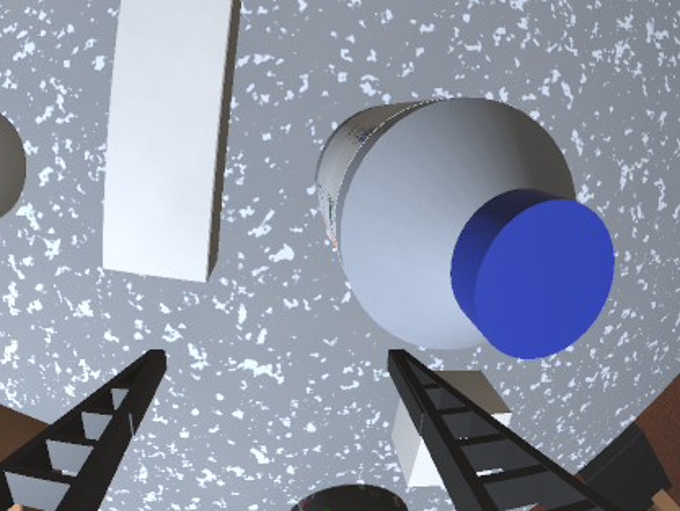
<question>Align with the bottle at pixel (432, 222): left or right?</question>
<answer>right</answer>
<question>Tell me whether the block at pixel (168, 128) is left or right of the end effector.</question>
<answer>left</answer>
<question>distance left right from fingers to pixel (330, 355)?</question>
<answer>right 2.5 cm</answer>
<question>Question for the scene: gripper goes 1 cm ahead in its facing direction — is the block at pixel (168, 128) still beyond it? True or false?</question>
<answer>true</answer>
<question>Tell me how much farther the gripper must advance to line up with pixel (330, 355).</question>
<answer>6.5 cm</answer>
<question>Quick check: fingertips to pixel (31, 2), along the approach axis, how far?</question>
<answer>5.6 cm</answer>
